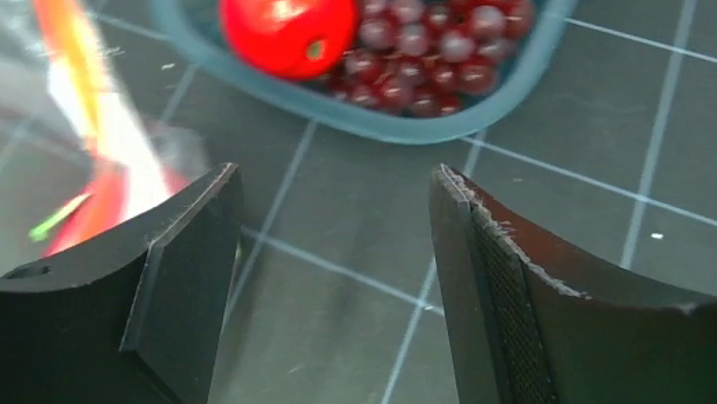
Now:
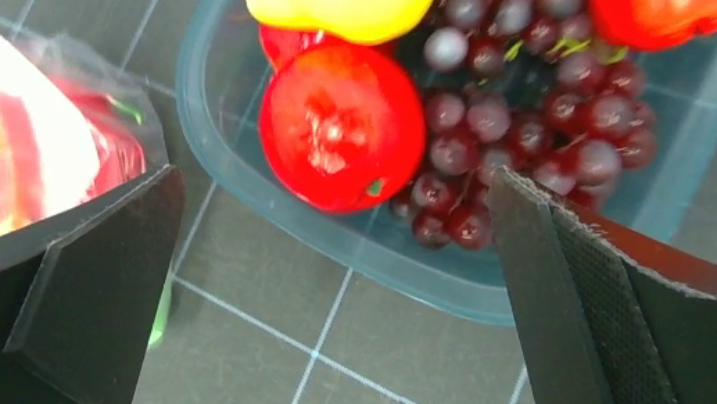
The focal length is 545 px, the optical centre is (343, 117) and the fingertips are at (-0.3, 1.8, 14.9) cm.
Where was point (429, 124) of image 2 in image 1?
[359, 7]
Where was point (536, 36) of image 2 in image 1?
out of view
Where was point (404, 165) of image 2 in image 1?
[338, 32]
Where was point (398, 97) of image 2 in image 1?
out of view
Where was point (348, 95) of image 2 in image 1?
out of view
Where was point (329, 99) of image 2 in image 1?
out of view
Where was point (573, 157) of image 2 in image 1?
[470, 22]
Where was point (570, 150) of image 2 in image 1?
[468, 20]
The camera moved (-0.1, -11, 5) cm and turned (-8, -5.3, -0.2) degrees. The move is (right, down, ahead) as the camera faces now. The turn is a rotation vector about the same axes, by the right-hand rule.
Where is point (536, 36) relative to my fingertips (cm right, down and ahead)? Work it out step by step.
Match in image 1: out of view, so can't triangulate
Depth ≈ 25.6 cm
Right of the camera = (x - centre x) × depth / focal length = (536 - 343) × 25.6 / 545 = 9.1 cm
Down from the camera = (y - centre y) × depth / focal length = (36 - 117) × 25.6 / 545 = -3.8 cm
From the fingertips = (right, down, depth) - fingertips = (9.1, -3.8, 25.6) - (-0.3, 1.8, 14.9) = (9.4, -5.6, 10.7) cm
Would closing now pinch that exact spot? no
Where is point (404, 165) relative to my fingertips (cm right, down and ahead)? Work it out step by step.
Match in image 1: (338, 32)
Lens distortion: small
Without the rotation = (338, 32) rotated by (8, 5.3, 0.2) degrees = (390, -49)
Shift in y = -49 - 165 = -214 px
Pixels from centre = -49 - 117 = -166 px
Depth = (focal length × move down - pixels from centre × move ahead) / shift = (545 × (-11) - (-166) × 5) / (-214) = (-5995 - (-830)) / (-214) = -5165 / (-214) = 24.1 cm
Right of the camera = (x - centre x) × depth / focal length = (404 - 343) × 24.1 / 545 = 2.7 cm
Down from the camera = (y - centre y) × depth / focal length = (165 - 117) × 24.1 / 545 = 2.1 cm
From the fingertips = (right, down, depth) - fingertips = (2.7, 2.1, 24.1) - (-0.3, 1.8, 14.9) = (3.0, 0.3, 9.2) cm
Would closing now pinch that exact spot? no
